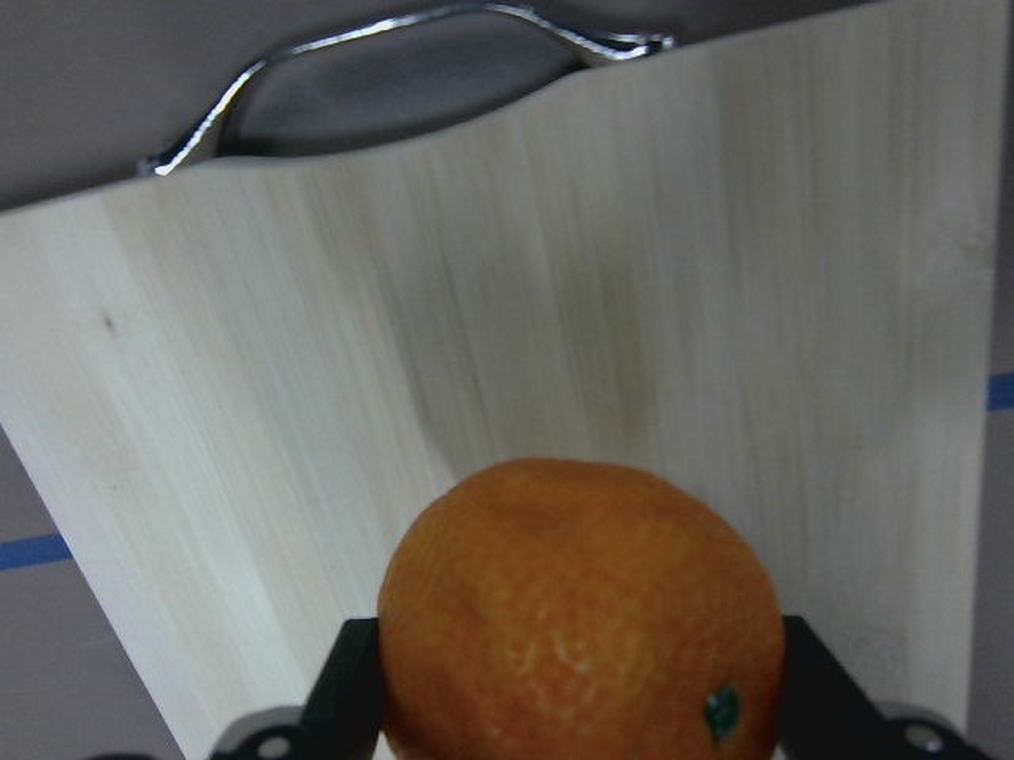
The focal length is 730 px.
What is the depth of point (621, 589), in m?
0.112
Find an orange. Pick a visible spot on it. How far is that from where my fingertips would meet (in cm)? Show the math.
Where the fingertips would meet: at (568, 646), depth: about 16.0 cm
Orange: at (572, 610), depth: about 11.0 cm
Ahead = object depth - fingertip depth = 11.0 - 16.0 = -5.0 cm
Right of the fingertips: about -0.3 cm
Down from the fingertips: about -2.3 cm
Total distance = sqrt(ahead^2 + right^2 + down^2) = sqrt((-5.0)^2 + (-0.3)^2 + (-2.3)^2) = 5.5 cm
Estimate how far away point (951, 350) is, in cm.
16.3
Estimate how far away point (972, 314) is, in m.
0.160
